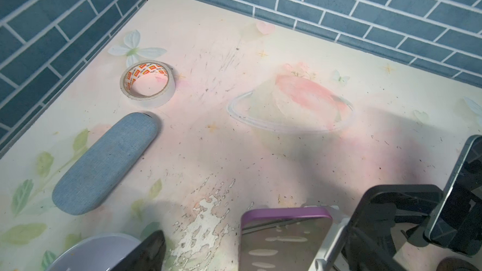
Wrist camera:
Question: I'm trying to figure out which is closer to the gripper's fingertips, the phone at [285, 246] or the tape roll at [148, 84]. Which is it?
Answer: the phone

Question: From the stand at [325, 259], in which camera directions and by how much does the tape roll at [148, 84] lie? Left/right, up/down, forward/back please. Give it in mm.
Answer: left 305 millimeters; up 237 millimeters; forward 153 millimeters

